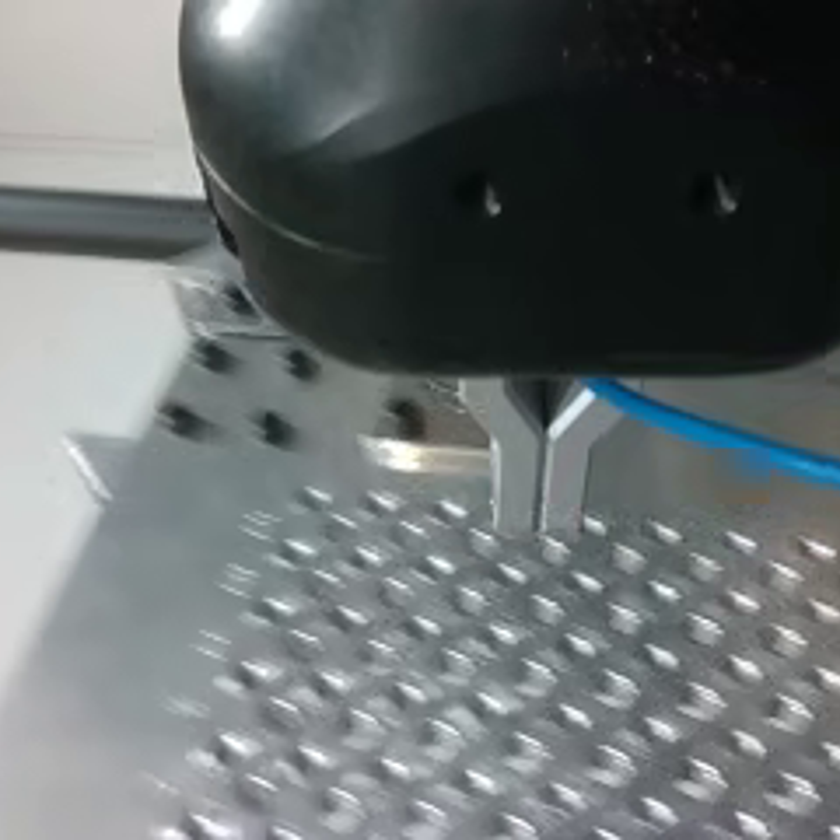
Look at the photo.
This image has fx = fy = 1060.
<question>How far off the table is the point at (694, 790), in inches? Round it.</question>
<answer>0 inches</answer>
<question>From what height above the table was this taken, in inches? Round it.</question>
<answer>9 inches</answer>
